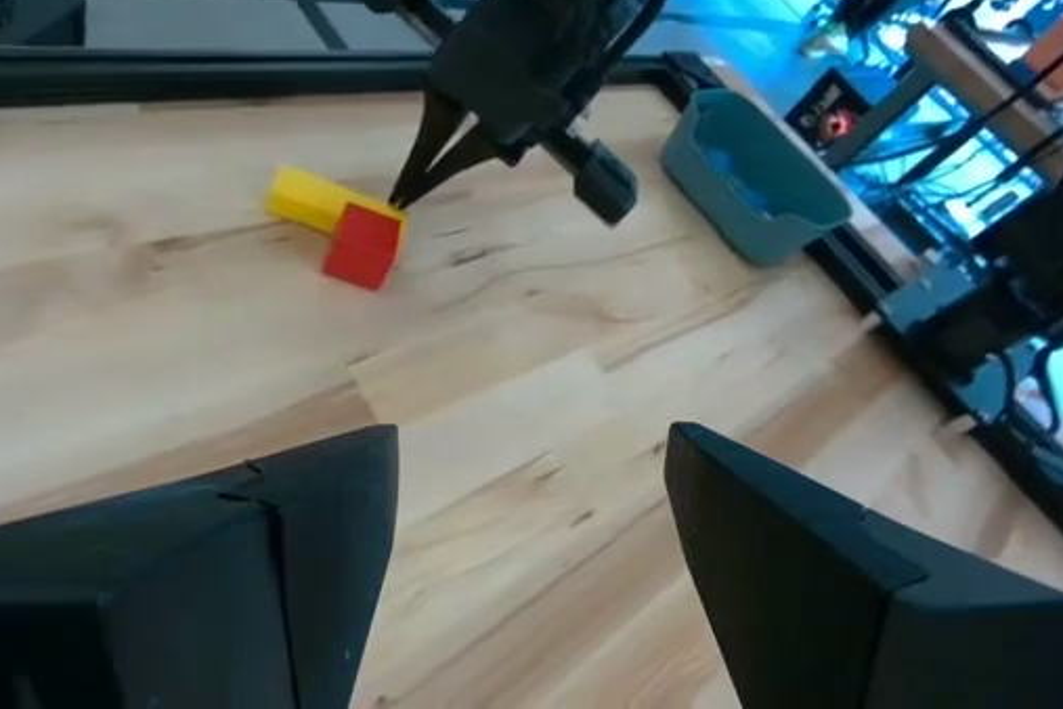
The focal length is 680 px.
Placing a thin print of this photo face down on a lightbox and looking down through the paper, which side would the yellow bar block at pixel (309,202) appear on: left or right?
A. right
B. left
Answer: A
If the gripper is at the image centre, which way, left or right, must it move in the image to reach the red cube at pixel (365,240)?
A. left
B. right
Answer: A
